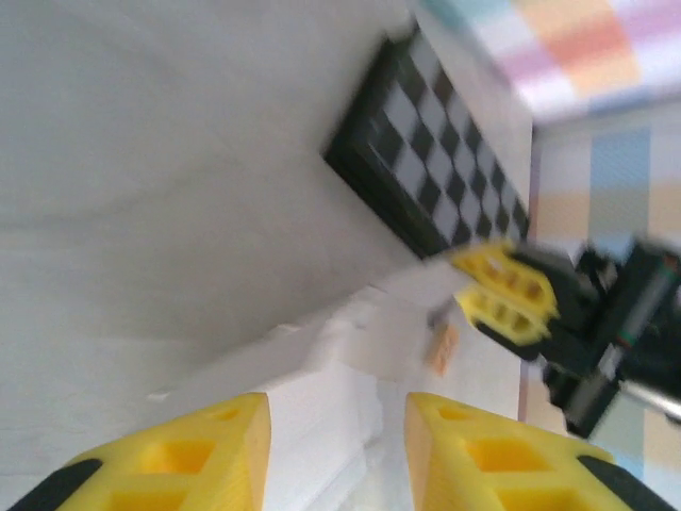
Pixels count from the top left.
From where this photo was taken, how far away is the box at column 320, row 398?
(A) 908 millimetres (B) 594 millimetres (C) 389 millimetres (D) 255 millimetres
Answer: (C) 389 millimetres
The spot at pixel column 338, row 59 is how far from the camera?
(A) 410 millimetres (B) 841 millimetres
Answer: (A) 410 millimetres
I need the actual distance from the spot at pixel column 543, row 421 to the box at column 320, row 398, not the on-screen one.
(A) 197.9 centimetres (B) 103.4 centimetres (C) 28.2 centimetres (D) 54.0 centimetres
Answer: (D) 54.0 centimetres
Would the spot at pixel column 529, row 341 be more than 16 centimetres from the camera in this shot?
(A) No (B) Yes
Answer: (B) Yes
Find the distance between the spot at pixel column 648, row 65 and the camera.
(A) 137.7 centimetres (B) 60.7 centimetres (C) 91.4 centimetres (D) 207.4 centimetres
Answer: (B) 60.7 centimetres
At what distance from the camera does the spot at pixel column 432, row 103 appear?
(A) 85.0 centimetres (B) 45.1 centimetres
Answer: (B) 45.1 centimetres
